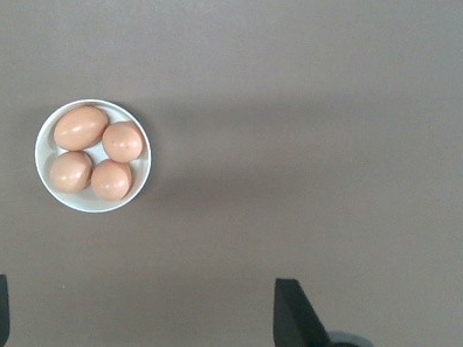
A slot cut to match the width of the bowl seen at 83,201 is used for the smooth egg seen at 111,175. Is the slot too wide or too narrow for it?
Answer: too wide
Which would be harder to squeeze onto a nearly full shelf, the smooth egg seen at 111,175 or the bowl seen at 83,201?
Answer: the bowl
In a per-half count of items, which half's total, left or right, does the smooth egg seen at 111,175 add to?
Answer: left
